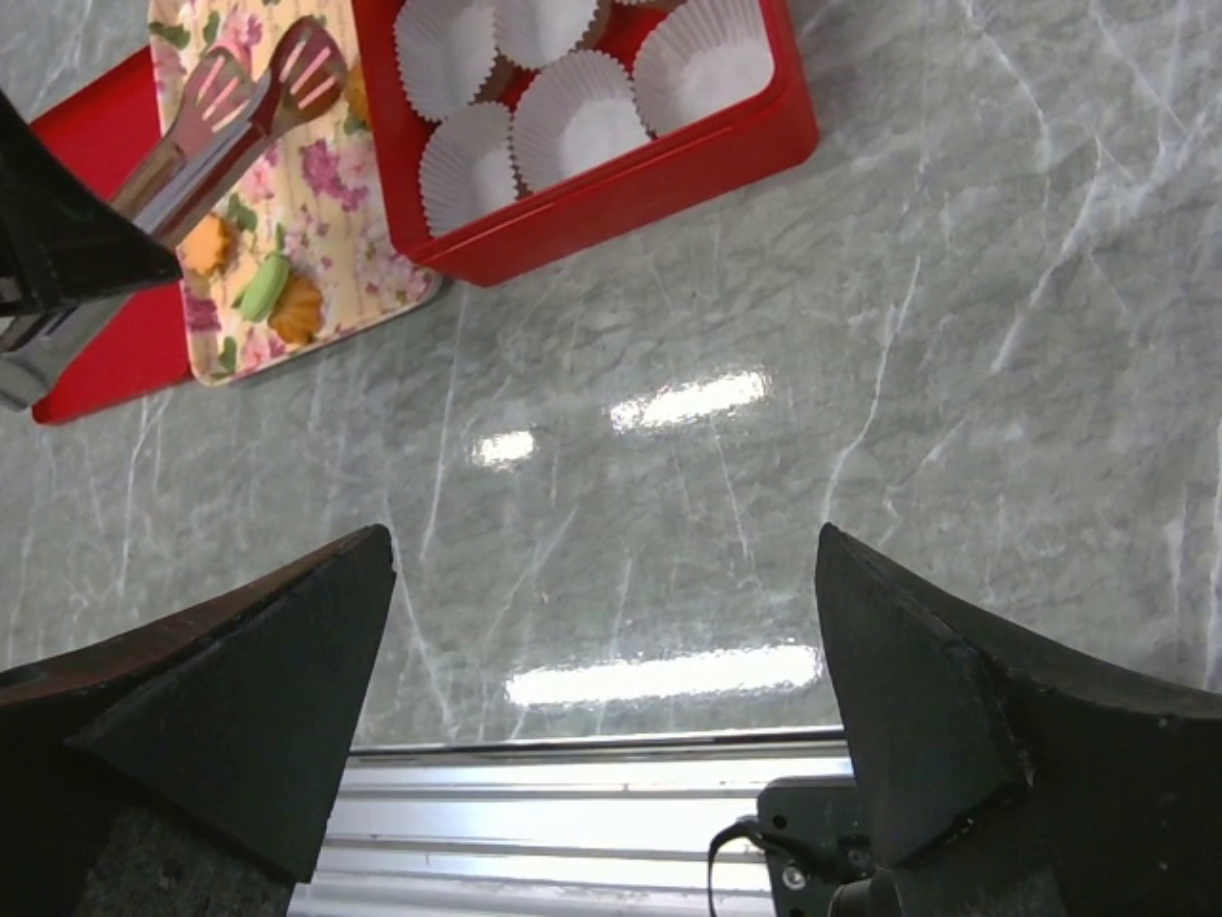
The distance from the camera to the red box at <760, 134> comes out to 0.308 m.
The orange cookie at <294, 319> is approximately 0.029 m in width.
